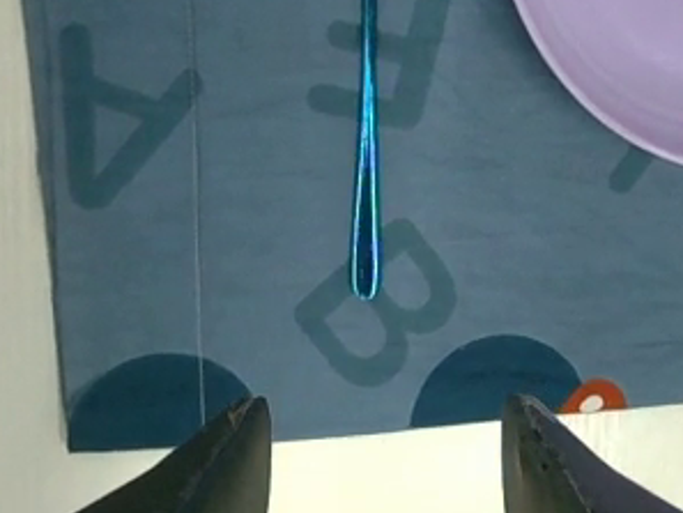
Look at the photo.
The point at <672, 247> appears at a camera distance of 13.7 inches.
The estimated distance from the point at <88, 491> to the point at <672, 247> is 9.5 inches.
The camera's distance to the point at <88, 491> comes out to 13.2 inches.
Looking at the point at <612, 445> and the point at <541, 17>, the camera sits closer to the point at <541, 17>.
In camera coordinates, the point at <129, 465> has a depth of 13.2 inches.
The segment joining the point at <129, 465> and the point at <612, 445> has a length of 7.6 inches.
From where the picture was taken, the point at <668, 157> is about 12.5 inches away.
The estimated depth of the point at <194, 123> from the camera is 12.4 inches.
